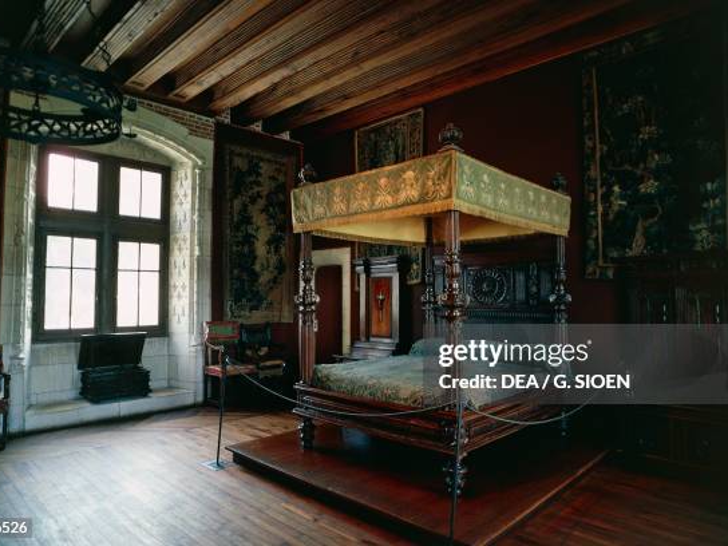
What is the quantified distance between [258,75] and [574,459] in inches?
196

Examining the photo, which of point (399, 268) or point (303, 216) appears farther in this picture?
point (399, 268)

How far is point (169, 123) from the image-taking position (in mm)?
5975

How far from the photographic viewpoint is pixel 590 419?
4.46 metres

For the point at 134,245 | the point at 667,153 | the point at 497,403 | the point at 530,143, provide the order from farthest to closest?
the point at 134,245
the point at 530,143
the point at 667,153
the point at 497,403

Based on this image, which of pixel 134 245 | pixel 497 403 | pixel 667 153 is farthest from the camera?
pixel 134 245

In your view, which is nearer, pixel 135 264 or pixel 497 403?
pixel 497 403

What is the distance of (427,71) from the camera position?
17.8ft

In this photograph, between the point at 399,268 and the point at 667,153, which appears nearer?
the point at 667,153

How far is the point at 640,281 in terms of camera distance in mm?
4330

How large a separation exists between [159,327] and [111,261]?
3.45 feet

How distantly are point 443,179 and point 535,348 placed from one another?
256 cm

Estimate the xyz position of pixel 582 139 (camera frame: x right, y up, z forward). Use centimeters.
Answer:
(211, 129, 477)

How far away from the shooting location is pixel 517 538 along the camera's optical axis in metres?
2.78

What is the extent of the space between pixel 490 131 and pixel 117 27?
3.89 metres

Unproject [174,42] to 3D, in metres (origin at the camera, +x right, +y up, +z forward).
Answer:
(-1.83, 2.23, 4.65)

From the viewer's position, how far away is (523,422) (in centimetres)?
351

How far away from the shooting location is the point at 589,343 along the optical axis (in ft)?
15.4

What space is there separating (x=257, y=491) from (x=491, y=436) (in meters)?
1.69

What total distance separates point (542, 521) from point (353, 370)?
5.80ft

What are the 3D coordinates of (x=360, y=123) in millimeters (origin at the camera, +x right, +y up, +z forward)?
(-50, 2095, 6834)

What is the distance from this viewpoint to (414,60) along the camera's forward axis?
17.2 ft

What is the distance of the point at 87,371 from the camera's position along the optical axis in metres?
5.34
